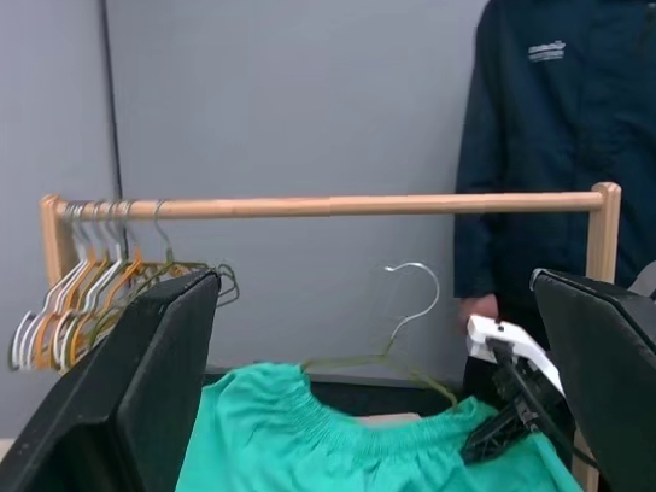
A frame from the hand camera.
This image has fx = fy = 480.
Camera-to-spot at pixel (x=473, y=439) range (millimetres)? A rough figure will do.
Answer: 391 mm
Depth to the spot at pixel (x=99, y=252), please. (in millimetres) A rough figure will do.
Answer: 648 mm
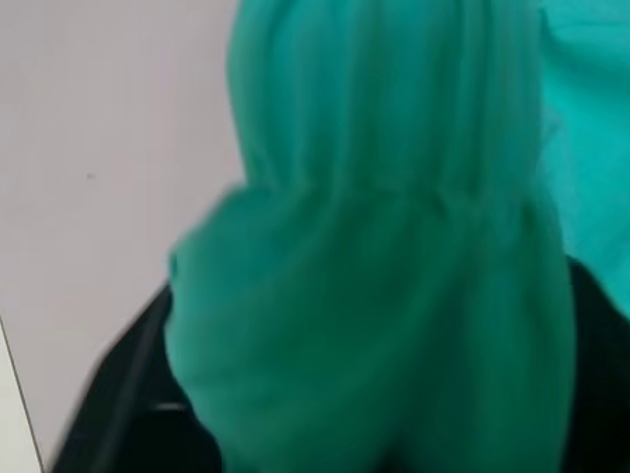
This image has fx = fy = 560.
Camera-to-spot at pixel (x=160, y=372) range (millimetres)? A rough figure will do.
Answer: 65 mm
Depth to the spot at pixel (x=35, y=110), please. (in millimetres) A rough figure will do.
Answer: 300 mm
